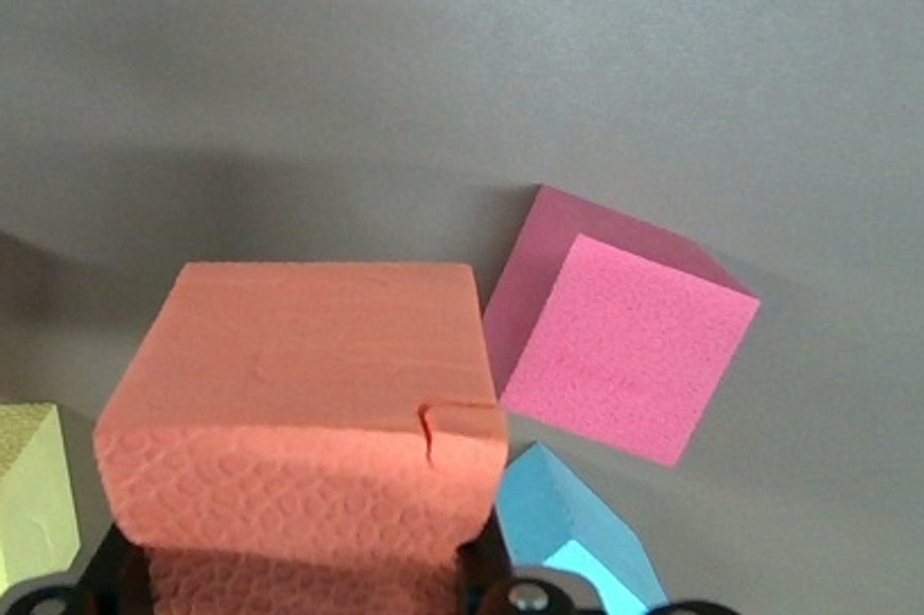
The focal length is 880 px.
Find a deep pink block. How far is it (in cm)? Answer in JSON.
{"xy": [624, 333], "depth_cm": 25.7}
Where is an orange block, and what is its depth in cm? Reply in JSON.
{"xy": [301, 423], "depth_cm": 12.0}
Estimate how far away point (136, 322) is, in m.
0.322
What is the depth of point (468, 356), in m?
0.140
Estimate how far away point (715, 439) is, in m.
0.329
